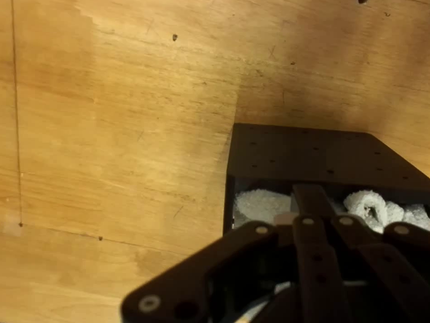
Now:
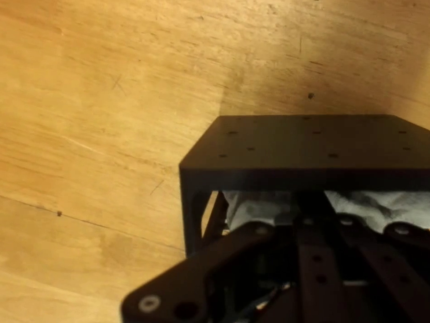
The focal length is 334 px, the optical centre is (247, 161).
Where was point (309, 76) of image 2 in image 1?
[292, 120]
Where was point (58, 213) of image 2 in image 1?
[100, 238]
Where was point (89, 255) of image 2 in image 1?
[127, 268]
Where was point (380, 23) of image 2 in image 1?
[343, 78]
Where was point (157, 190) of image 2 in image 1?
[179, 214]
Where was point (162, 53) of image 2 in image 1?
[175, 111]
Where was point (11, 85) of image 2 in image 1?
[54, 144]
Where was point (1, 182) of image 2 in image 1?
[51, 218]
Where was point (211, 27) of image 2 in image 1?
[212, 89]
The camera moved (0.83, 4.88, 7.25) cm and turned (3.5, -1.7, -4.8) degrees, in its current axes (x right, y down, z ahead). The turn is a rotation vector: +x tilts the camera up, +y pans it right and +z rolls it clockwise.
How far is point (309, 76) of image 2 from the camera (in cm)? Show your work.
Same point in image 1: (292, 120)
Lens distortion: small
Corrected for the turn = (292, 120) rotated by (-3.5, 1.7, 4.8) degrees = (304, 145)
Shift in y = 145 − 76 = 69 px
Pixels from centre = 145 − 161 = -16 px
Depth = (focal length × move down − pixels from centre × move ahead) ÷ shift = (334 × 4.88 − (-16) × 7.25) ÷ 69 = (1629.92 − (-116)) ÷ 69 = 1745.92 ÷ 69 = 25.3 cm
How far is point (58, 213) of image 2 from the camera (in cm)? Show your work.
Same point in image 1: (100, 238)
Lens distortion: small
Corrected for the turn = (100, 238) rotated by (-3.5, 1.7, 4.8) degrees = (103, 246)
Shift in x = 103 − 58 = 45 px
Pixels from centre = 103 − 247 = -144 px
Depth = (focal length × move right − pixels from centre × move ahead) ÷ shift = (334 × 0.83 − (-144) × 7.25) ÷ 45 = (277.22 − (-1044)) ÷ 45 = 1321.22 ÷ 45 = 29.4 cm
